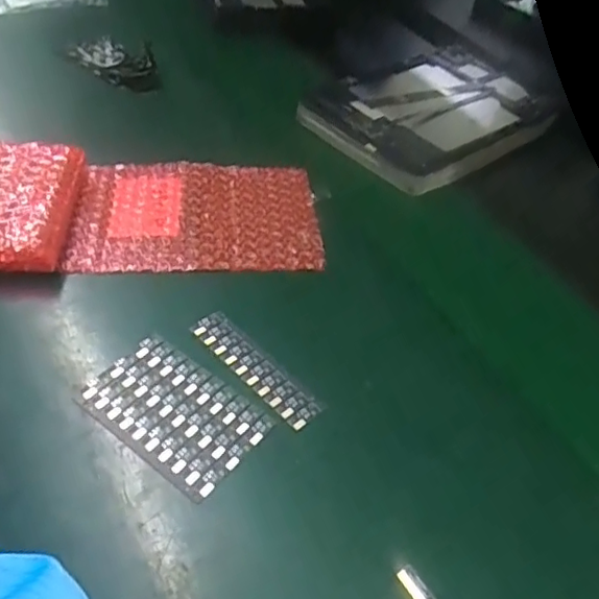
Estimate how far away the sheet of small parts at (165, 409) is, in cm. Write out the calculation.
Edge pixels: (115, 361), (238, 465)
Physical span ≈ 9.2 cm
Apparent span = √((238 - 115)² + (465 - 361)²) = 161 px
Focal length ≈ 630 px
Distance from the camera = focal length · physical span / apparent span = 630 · 9.2 / 161 = 36.0 cm
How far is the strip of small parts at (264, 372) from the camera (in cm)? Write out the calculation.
Edge pixels: (200, 318), (311, 420)
Physical span ≈ 9.3 cm
Apparent span = √((311 - 200)² + (420 - 318)²) = 151 px
Distance from the camera = focal length · physical span / apparent span = 630 · 9.3 / 151 = 38.8 cm
